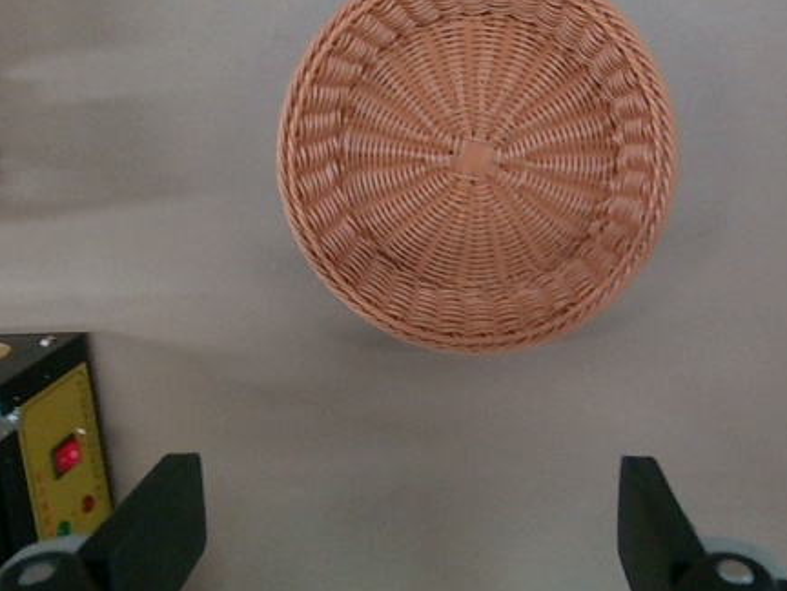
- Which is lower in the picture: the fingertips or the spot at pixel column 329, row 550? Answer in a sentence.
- In the picture, the spot at pixel column 329, row 550 appears lower than the fingertips.
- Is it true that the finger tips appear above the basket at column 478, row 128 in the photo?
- No.
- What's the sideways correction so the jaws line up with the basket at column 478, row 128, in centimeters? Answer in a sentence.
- To line the gripper up with the basket at column 478, row 128, it needs to move 2.1 cm right.
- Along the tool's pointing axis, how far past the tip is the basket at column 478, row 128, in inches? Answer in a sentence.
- Along the gripper's pointing direction, the basket at column 478, row 128 lies ahead of the fingertips by 16.1 in.
